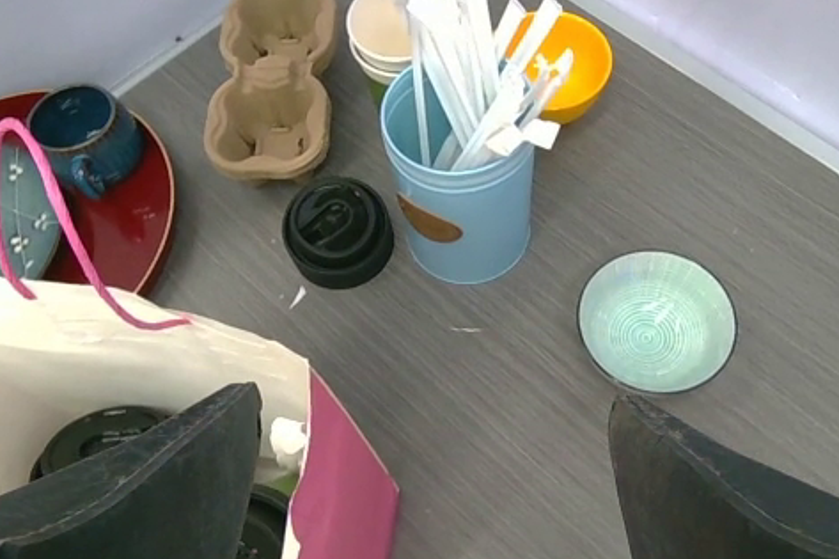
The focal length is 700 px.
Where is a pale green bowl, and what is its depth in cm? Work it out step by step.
Position in the image: (657, 316)
Edge pixels: (579, 322), (735, 322)
Apparent size = 735 - 579 = 156 px
Actual size ≈ 11.1 cm
Depth = focal length · actual size / apparent size = 700 · 11.1 / 156 = 49.8 cm
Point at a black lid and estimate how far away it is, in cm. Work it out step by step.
Position in the image: (337, 220)
Edge pixels: (313, 183), (363, 283)
Apparent size = √((363 - 313)² + (283 - 183)²) = 112 px
Actual size ≈ 9.2 cm
Depth = focal length · actual size / apparent size = 700 · 9.2 / 112 = 57.5 cm
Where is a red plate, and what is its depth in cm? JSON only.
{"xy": [125, 228], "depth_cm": 62.0}
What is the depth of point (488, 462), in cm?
52.2
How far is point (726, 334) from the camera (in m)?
0.49
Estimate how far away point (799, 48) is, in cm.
59.2
